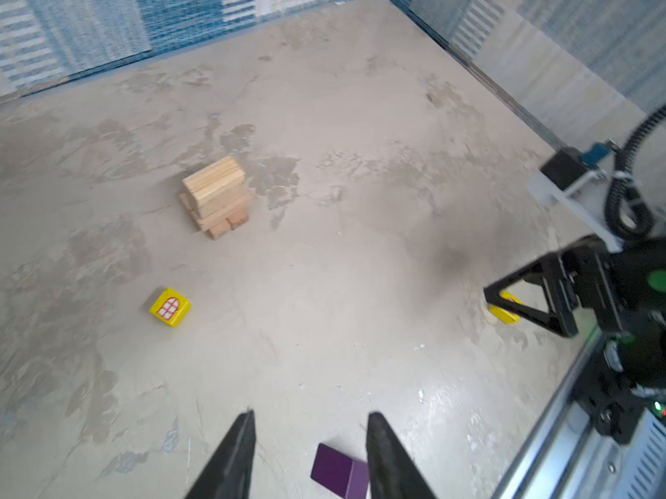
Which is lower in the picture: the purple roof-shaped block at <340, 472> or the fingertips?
the purple roof-shaped block at <340, 472>
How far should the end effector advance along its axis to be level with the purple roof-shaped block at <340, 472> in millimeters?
93
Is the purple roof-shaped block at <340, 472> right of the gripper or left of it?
right
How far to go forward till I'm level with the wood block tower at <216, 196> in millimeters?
253
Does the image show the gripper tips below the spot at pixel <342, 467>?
no
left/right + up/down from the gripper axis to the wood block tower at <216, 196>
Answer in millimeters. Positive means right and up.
-102, -31
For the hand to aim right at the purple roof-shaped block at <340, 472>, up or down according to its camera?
down
